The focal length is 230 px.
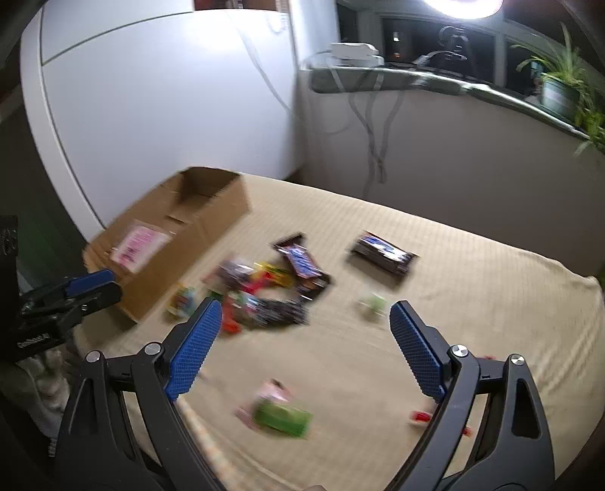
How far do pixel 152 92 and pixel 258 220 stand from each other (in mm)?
309

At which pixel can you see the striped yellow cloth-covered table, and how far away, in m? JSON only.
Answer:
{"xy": [473, 272], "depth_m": 0.228}

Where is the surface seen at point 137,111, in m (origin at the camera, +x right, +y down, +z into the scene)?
(-0.284, -0.215, 0.276)

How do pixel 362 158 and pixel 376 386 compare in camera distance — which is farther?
pixel 362 158

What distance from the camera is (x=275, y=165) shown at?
0.650 meters

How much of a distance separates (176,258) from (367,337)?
0.768 ft

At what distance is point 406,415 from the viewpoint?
136 mm

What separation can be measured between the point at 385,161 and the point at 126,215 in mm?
626

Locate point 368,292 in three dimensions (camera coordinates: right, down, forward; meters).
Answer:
(0.068, 0.058, 0.236)

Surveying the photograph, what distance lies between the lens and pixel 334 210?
34.1 cm

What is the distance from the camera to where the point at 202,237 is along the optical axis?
0.288 metres

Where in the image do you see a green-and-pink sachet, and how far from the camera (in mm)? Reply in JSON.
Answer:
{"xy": [280, 416], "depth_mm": 146}

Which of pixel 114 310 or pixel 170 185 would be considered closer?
pixel 114 310

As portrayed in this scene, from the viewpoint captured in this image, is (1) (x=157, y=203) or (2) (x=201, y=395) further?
(1) (x=157, y=203)

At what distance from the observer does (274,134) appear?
598mm

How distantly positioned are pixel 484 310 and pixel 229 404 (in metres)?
0.274

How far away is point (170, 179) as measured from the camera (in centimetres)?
37.7

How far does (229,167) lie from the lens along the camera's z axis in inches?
20.10

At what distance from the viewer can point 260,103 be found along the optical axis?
51.1 cm
